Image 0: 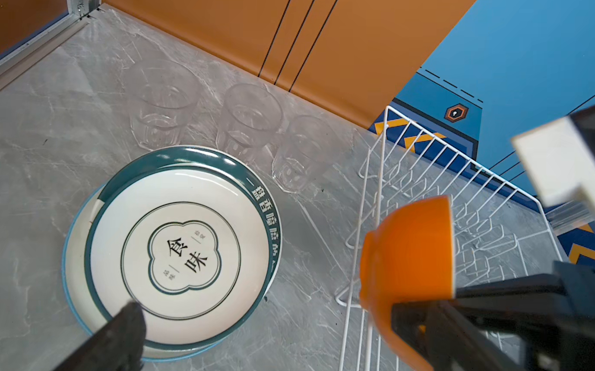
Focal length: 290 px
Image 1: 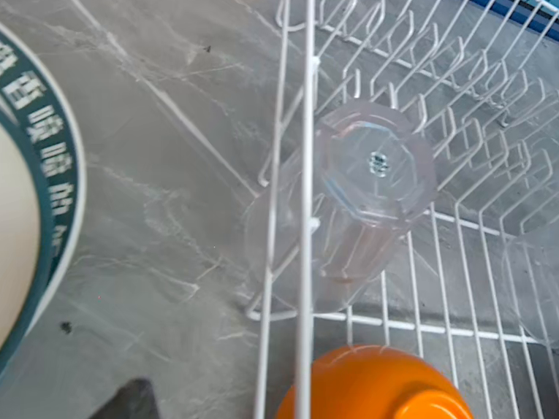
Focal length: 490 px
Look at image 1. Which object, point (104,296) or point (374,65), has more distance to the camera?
Point (374,65)

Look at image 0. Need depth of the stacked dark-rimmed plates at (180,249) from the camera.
12.2 inches

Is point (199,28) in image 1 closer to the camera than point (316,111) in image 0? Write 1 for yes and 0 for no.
1

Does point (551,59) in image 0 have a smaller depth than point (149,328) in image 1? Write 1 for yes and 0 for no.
0

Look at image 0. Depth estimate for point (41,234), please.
11.3 inches

